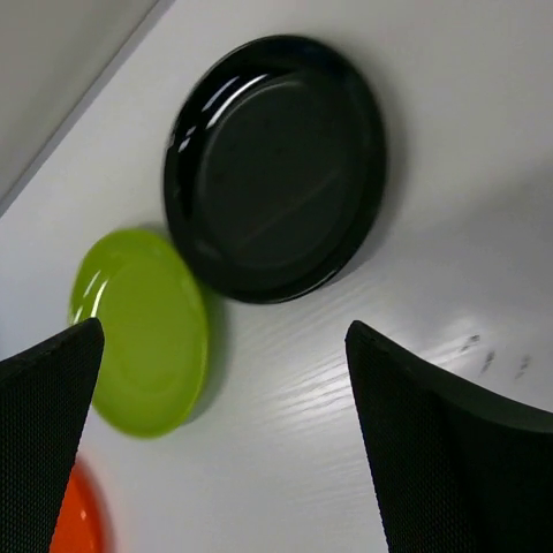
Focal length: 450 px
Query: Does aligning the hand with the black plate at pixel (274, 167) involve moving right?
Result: yes
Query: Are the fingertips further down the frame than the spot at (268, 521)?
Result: no
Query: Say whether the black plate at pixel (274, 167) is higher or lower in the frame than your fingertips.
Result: higher
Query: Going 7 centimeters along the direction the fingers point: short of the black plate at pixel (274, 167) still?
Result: yes
